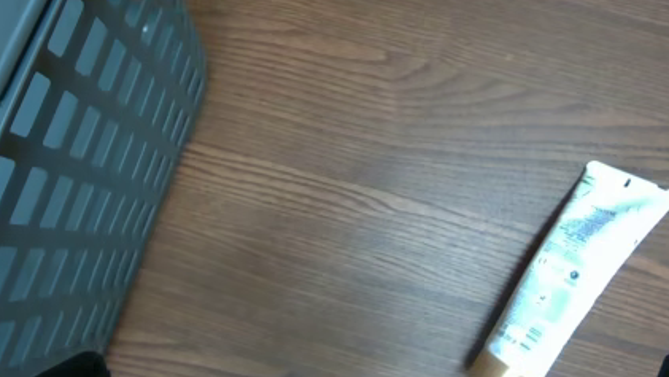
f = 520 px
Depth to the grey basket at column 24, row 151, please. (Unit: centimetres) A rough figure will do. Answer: About 23 centimetres.
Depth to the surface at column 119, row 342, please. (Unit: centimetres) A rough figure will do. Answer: About 44 centimetres.
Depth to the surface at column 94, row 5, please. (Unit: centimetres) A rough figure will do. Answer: About 24 centimetres.
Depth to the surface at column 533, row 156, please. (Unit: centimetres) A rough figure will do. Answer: About 44 centimetres.
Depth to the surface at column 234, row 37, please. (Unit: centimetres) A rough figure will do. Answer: About 47 centimetres.
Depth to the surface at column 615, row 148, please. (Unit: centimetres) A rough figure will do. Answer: About 44 centimetres.
